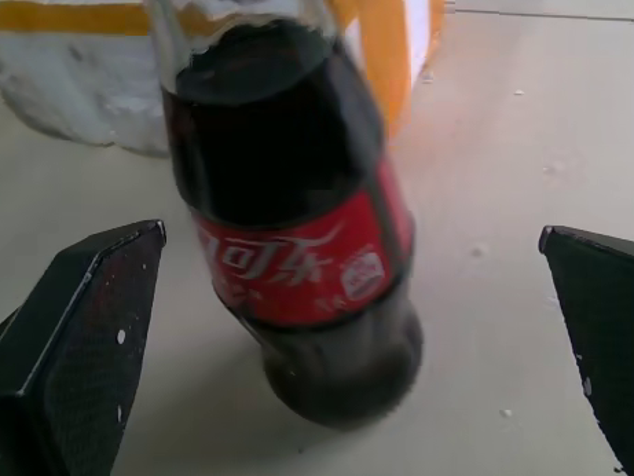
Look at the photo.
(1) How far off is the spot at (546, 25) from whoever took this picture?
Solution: 29.0cm
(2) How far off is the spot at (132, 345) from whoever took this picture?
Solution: 8.3cm
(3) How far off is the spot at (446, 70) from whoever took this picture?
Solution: 28.7cm
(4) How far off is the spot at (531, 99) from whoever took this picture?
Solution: 26.0cm
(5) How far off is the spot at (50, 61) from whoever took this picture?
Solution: 25.2cm
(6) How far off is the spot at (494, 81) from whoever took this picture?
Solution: 27.4cm
